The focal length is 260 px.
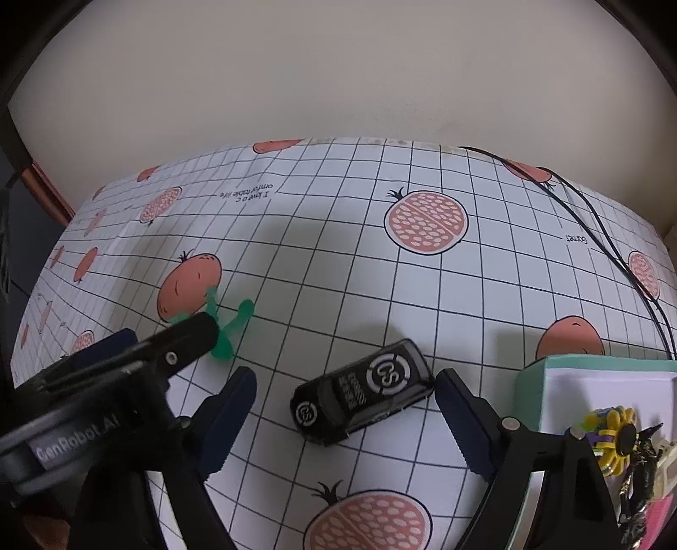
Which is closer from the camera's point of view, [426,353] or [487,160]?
[426,353]

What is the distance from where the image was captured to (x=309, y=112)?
0.269 metres

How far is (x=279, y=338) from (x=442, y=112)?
0.959 feet

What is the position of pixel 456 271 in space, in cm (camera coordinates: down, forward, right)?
(-1.8, 16.0, 7.5)

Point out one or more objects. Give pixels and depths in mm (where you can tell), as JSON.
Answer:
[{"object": "mint-green box", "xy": [593, 393]}, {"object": "black toy car", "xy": [363, 395], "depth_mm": 106}]

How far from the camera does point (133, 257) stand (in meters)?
0.224

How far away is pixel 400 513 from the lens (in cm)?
9.7

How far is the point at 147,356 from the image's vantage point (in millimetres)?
74

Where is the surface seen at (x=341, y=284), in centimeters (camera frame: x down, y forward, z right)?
(-0.9, 16.7, -0.1)

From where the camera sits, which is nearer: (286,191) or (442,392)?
(442,392)

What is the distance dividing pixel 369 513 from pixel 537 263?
0.644ft

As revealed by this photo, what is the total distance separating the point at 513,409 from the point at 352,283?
0.413ft

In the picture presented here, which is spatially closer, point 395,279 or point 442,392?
point 442,392

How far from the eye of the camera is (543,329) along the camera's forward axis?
13.1 centimetres

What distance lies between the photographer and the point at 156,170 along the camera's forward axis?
0.331 meters

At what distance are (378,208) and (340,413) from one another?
153 millimetres

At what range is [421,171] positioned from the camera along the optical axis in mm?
213

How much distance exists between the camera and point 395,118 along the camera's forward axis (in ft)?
0.829
